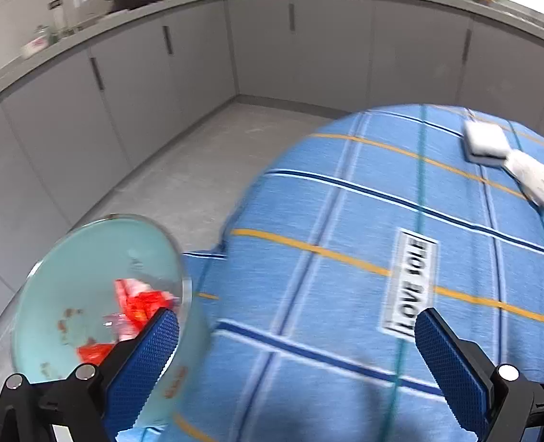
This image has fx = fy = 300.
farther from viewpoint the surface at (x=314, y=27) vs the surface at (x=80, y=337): The surface at (x=314, y=27)
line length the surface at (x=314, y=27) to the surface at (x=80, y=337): 148cm
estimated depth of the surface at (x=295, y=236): 23cm
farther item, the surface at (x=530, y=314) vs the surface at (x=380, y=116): The surface at (x=380, y=116)
